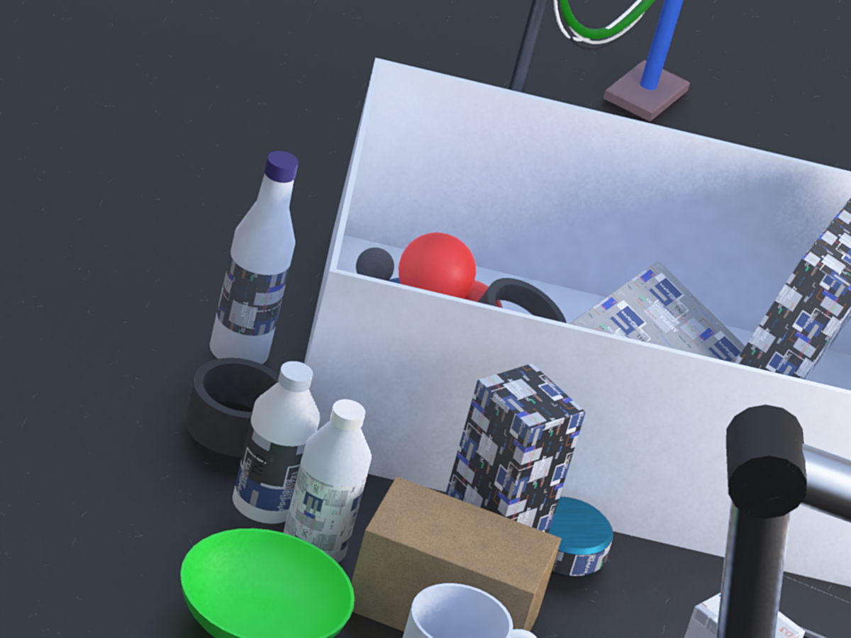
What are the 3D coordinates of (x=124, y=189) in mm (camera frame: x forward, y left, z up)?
(3651, 318, 137)

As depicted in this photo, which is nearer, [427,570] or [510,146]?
[427,570]

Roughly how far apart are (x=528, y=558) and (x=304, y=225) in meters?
0.659

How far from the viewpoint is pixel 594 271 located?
366.2 cm

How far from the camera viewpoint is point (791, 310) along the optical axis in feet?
11.018

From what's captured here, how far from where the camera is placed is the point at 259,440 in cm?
320.4

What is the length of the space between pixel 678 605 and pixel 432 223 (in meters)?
0.570

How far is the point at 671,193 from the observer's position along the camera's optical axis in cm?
359.8

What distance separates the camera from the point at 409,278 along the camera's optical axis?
11.253 feet

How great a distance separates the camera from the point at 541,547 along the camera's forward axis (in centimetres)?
315.3

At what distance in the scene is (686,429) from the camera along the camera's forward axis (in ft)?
10.762

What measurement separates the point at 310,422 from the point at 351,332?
107mm

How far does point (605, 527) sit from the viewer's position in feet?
10.827

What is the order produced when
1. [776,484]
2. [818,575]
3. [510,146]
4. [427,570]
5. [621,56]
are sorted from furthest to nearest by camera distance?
[621,56] > [510,146] > [818,575] > [427,570] > [776,484]

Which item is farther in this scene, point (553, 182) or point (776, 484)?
point (553, 182)

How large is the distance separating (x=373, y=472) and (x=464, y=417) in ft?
0.372

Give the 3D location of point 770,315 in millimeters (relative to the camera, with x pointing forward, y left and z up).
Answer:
(3370, -336, 3)
